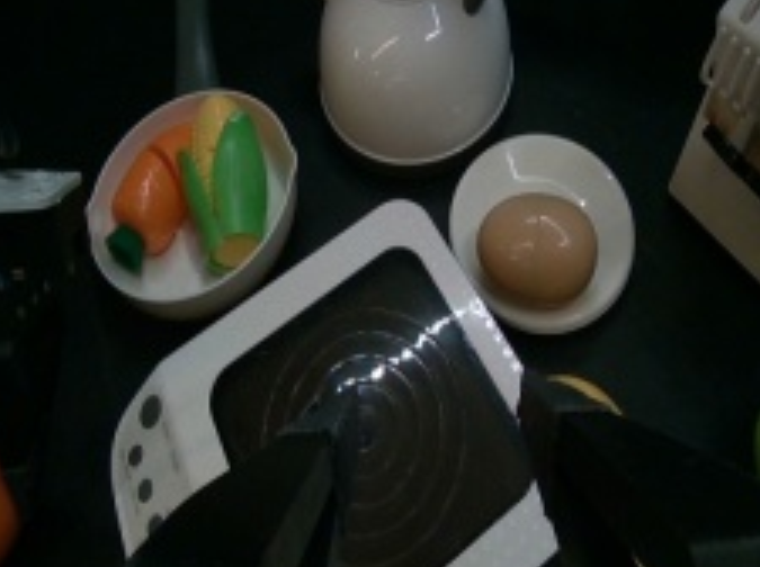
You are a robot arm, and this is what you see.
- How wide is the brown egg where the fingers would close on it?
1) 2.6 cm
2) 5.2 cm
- 2
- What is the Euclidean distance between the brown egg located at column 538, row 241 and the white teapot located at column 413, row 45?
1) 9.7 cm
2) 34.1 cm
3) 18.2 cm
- 1
